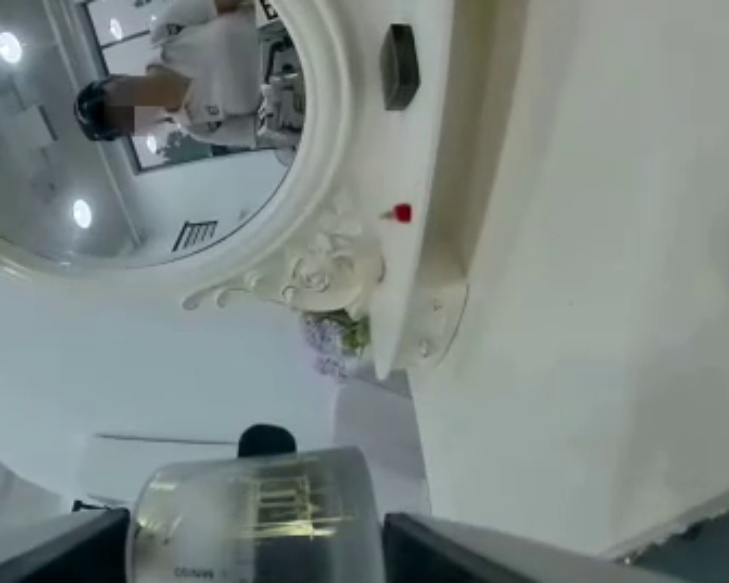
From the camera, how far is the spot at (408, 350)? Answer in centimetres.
Looks like 47.1 centimetres.

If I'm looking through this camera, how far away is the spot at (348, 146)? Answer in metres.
Around 0.383 metres.

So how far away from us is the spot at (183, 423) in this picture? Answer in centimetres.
About 88.3 centimetres from the camera.

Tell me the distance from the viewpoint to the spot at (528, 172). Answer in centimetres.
That's 29.8 centimetres.

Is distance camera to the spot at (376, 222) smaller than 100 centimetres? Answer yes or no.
Yes.

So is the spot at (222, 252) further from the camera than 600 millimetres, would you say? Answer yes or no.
No.

